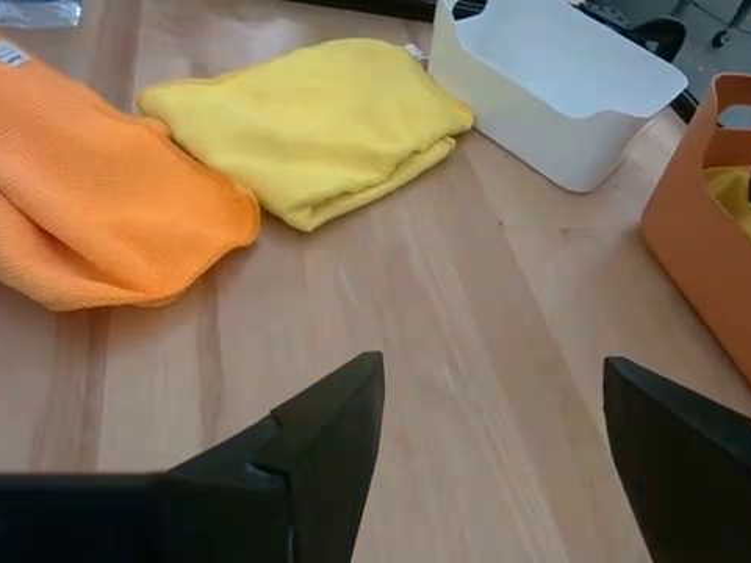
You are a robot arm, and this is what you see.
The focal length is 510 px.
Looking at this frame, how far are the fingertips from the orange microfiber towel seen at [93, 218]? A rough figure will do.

23cm

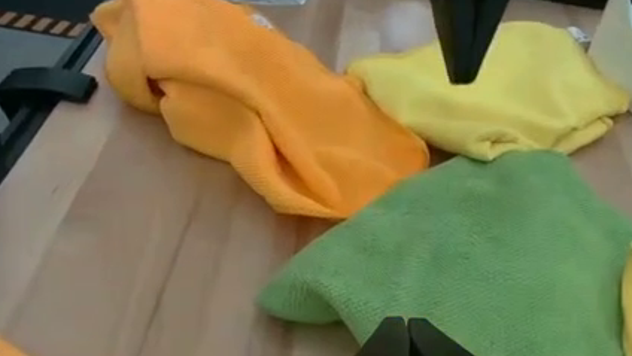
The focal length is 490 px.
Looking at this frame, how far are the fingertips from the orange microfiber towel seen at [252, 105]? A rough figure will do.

22cm

